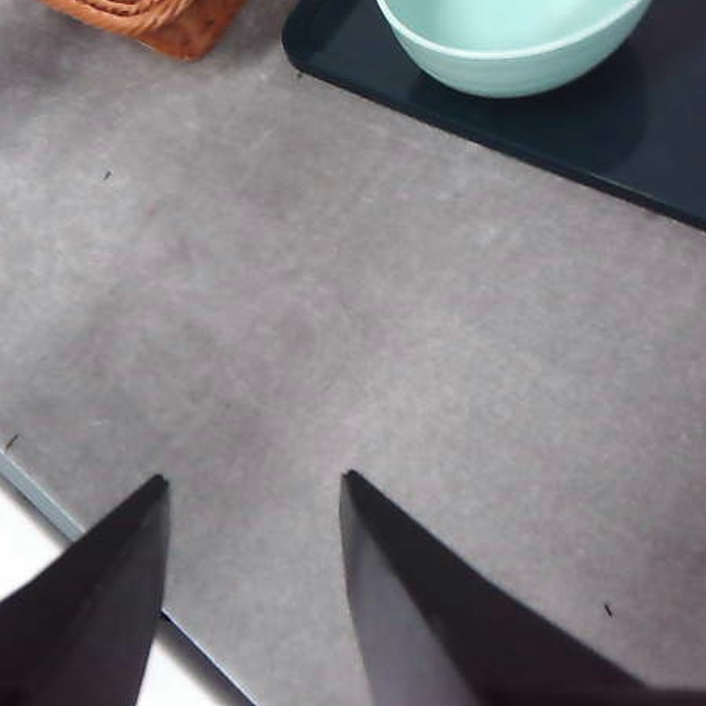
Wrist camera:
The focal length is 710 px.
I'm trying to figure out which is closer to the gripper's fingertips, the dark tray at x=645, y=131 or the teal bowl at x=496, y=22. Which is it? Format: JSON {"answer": "dark tray"}
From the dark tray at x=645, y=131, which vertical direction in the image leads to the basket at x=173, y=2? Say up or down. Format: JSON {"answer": "up"}
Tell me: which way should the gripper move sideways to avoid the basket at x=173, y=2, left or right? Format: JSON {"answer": "right"}
